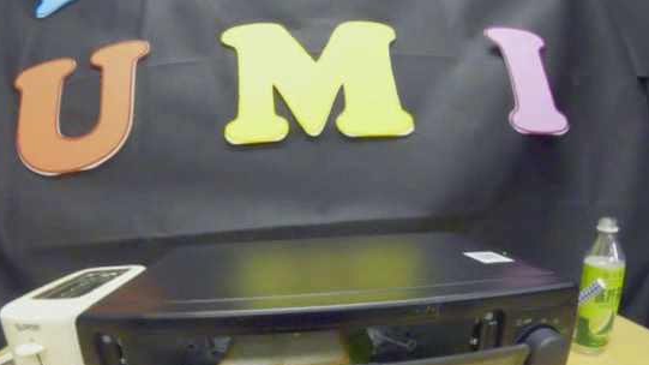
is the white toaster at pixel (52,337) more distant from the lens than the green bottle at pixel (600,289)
No

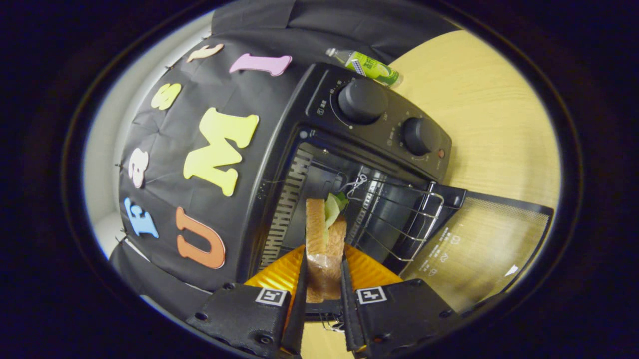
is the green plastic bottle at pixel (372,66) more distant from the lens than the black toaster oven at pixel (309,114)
Yes

